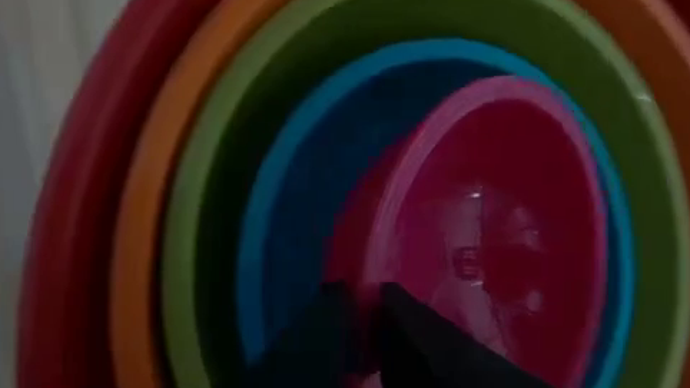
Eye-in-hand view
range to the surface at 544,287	15.2 cm
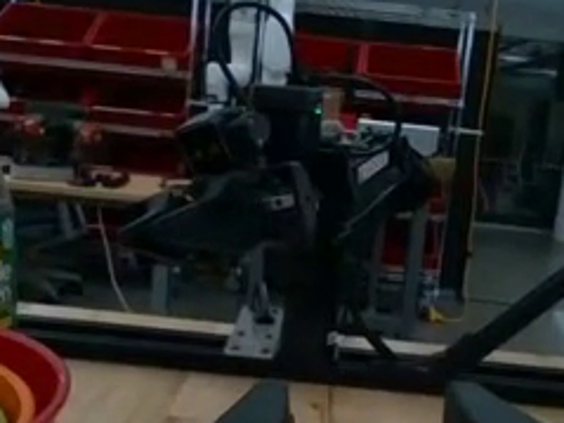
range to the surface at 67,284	365.8 cm
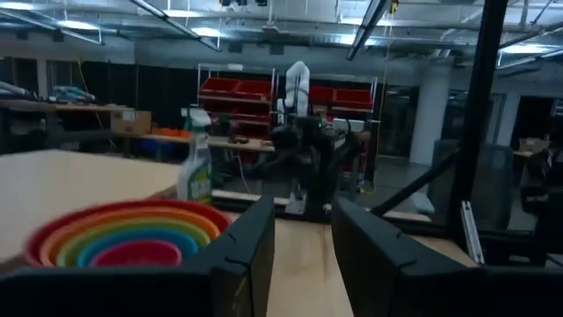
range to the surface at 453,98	515.4 cm
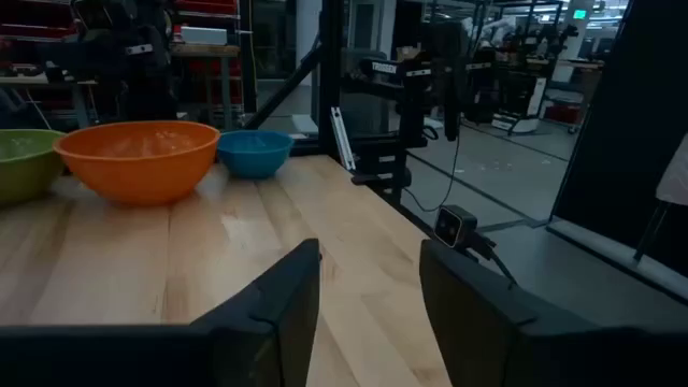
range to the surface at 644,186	180.3 cm
